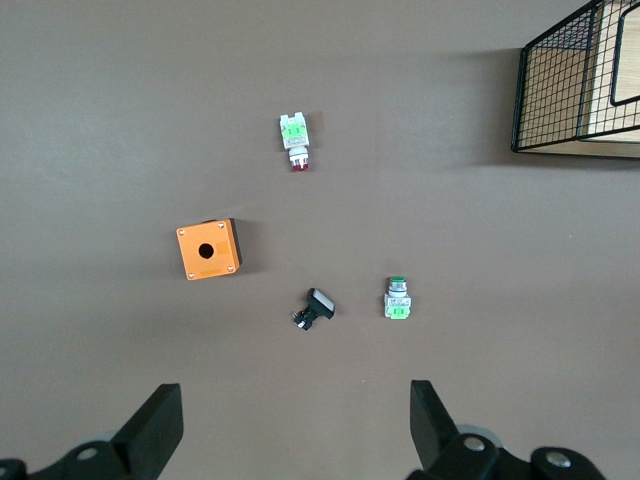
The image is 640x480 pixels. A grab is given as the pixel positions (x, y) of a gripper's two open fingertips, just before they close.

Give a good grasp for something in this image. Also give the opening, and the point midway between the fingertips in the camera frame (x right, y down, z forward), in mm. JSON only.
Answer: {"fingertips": [[279, 147], [314, 140]], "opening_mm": 56, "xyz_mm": [-40, -152, 589]}

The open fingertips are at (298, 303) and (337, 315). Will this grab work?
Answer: Yes

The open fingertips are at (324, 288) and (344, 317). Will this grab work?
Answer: No

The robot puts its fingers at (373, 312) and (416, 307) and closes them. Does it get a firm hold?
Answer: Yes

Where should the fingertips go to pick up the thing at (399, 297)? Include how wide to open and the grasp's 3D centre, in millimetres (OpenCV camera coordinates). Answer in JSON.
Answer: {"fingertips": [[377, 295], [412, 294]], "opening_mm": 57, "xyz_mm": [117, 82, 630]}

